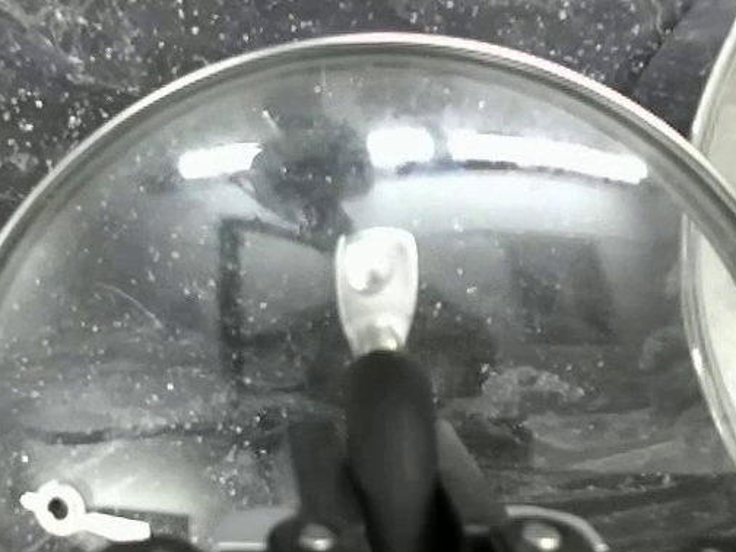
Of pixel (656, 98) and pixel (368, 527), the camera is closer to pixel (368, 527).
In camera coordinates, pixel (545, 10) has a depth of 0.313 meters.
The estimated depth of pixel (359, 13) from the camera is 0.308 meters.
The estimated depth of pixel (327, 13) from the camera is 0.308 meters.
